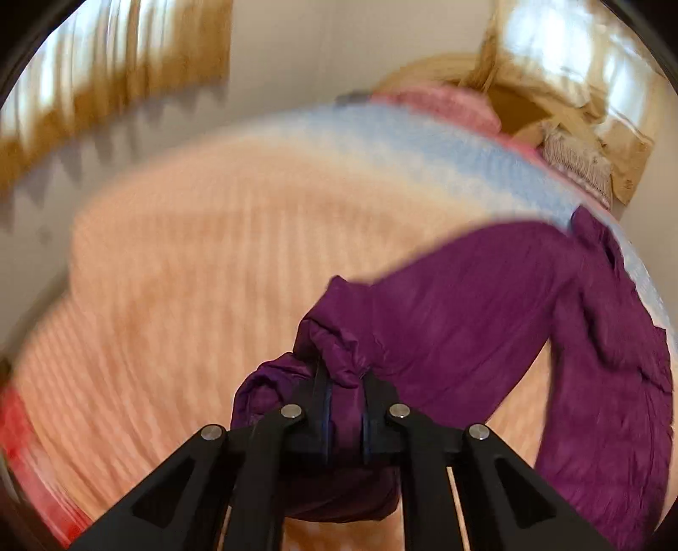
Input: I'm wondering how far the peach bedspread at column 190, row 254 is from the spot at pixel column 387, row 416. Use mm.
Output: 208 mm
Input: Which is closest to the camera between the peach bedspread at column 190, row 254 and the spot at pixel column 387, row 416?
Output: the spot at pixel column 387, row 416
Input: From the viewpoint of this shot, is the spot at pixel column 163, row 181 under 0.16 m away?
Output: no
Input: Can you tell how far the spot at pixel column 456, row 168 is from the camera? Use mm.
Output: 458 mm
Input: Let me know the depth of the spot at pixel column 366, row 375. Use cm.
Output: 9.7 cm
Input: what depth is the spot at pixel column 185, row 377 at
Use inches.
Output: 5.3 in
